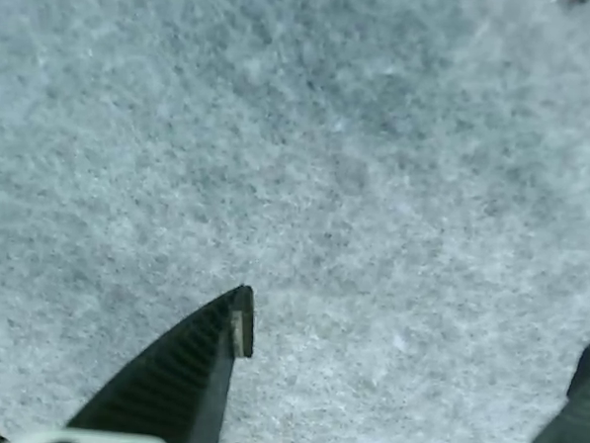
the spot at (418, 5) depth = 0.107 m.
viewer distance to the spot at (182, 163) = 0.131 m.
which farther the spot at (233, 213) or the spot at (354, 438) = The spot at (354, 438).
